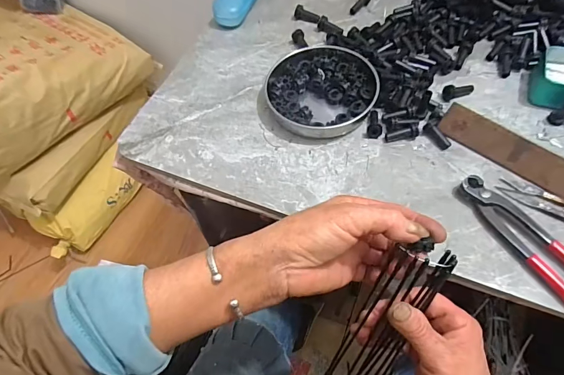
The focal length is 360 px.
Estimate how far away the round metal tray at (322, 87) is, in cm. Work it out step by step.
Edges: (263, 91), (380, 91)
True span ~ 15.0 cm
Apparent span = 380 - 263 = 117 px
Distance = focal length * true span / apparent span = 360 * 15.0 / 117 = 46.2 cm
